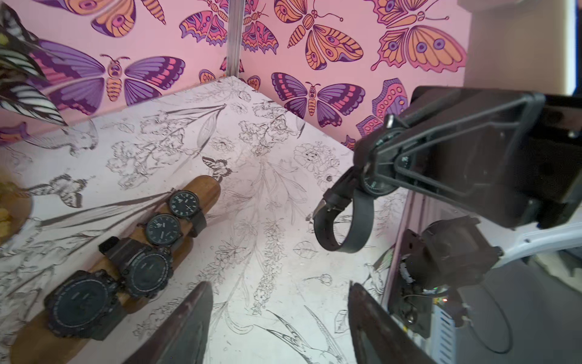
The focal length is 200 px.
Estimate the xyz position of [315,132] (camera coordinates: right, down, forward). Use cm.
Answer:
(11.0, -14.1, 66.6)

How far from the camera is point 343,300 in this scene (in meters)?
0.355

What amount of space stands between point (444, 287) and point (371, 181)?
343 millimetres

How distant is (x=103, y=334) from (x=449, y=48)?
719 mm

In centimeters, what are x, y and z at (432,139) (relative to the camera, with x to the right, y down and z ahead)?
(8.5, -2.1, 11.5)

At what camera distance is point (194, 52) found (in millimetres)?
645

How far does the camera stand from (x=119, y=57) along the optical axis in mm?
490

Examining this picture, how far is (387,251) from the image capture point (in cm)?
44.2

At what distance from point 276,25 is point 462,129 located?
0.675 metres

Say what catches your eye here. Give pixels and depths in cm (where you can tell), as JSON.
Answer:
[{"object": "watch", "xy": [363, 217]}, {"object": "stand", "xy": [207, 189], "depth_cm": 33.1}]

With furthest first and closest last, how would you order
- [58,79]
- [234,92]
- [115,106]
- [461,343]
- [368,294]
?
[234,92], [115,106], [58,79], [461,343], [368,294]

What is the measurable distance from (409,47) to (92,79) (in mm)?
738

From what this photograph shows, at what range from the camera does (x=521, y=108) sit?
0.341ft

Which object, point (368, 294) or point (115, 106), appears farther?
point (115, 106)

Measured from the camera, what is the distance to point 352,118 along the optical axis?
638mm

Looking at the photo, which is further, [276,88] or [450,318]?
[276,88]

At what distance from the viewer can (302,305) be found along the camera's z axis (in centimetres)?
33.4

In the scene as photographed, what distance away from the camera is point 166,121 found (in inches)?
20.73
